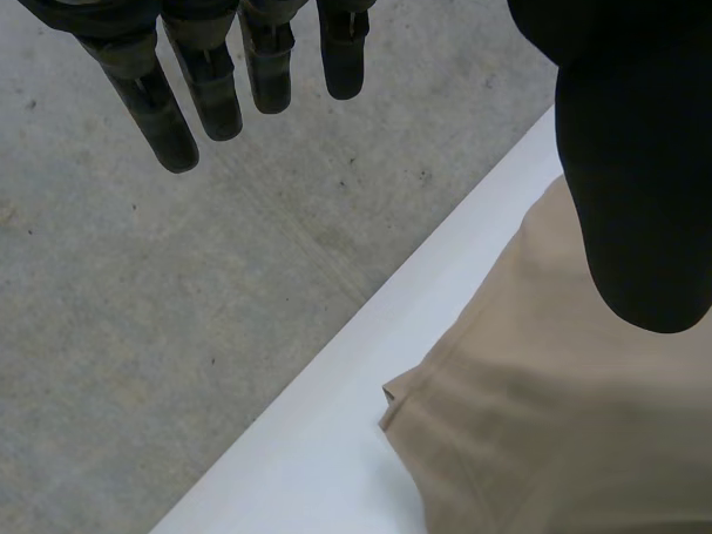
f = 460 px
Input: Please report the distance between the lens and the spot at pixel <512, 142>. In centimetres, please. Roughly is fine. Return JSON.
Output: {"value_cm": 78}
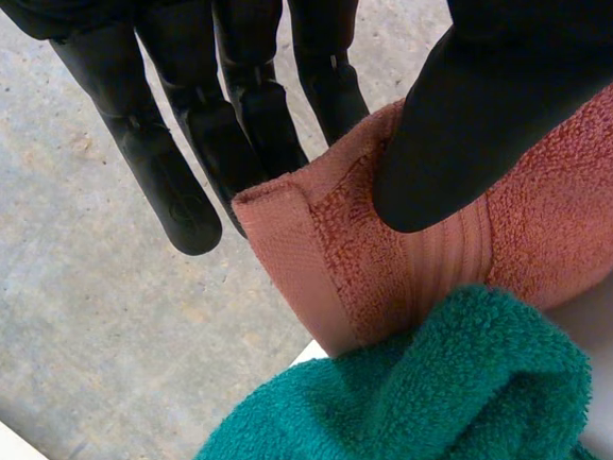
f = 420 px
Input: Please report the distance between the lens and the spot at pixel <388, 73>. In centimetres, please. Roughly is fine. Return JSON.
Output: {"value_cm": 63}
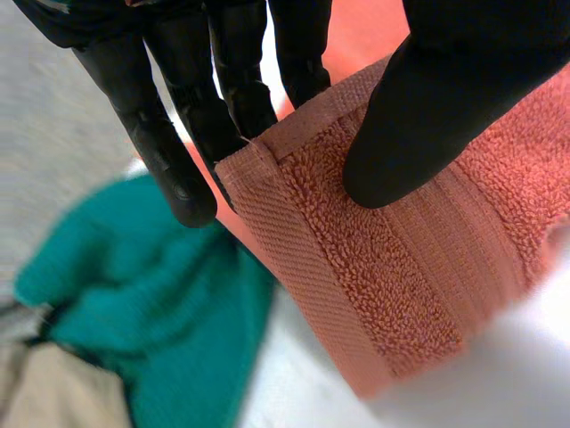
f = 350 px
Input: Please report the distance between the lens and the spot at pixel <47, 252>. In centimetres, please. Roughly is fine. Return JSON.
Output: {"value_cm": 28}
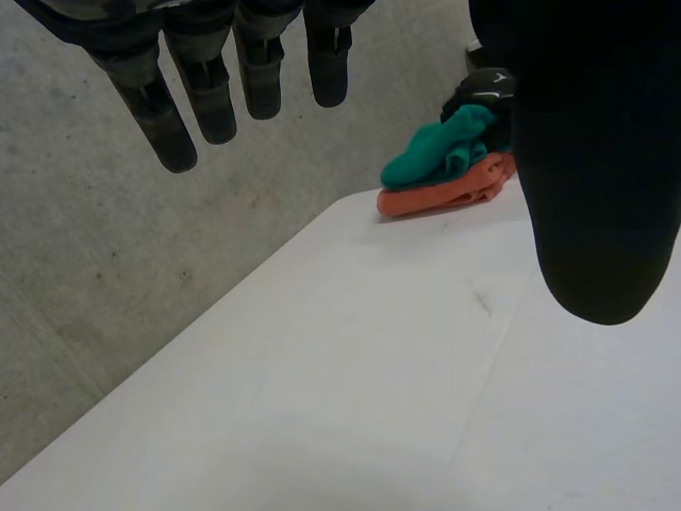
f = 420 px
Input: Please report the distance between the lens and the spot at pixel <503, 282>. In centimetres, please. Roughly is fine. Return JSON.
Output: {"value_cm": 44}
